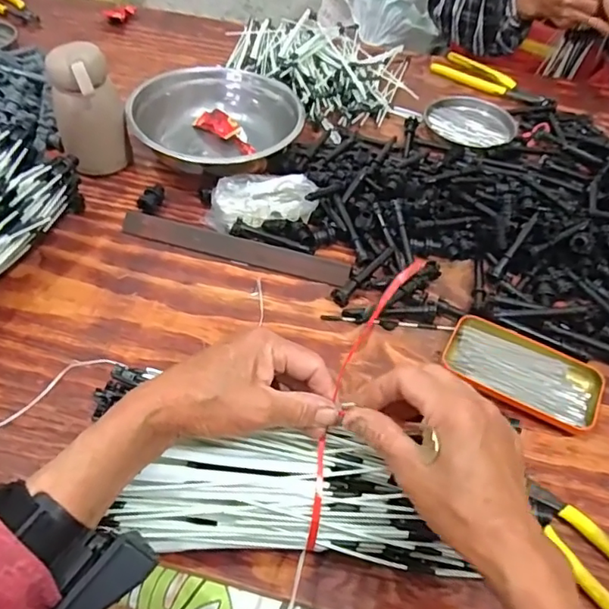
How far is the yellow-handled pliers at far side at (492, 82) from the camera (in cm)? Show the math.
Edge pixels: (433, 61), (549, 106)
Physical span ≈ 20.8 cm
Apparent span = √((549 − 433)² + (106 − 61)²) = 124 px
Focal length ≈ 540 px
Depth = focal length × physical span / apparent span = 540 × 20.8 / 124 = 90.6 cm
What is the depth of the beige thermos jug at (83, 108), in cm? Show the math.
Edge pixels: (72, 41), (105, 175)
Physical span ≈ 17.2 cm
Apparent span = √((105 − 72)² + (175 − 41)²) = 138 px
Depth = focal length × physical span / apparent span = 540 × 17.2 / 138 = 67.3 cm
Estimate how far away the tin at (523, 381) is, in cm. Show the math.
Edge pixels: (449, 338), (599, 409)
Physical span ≈ 16.0 cm
Apparent span = √((599 − 449)² + (409 − 338)²) = 166 px
Depth = focal length × physical span / apparent span = 540 × 16.0 / 166 = 52.0 cm
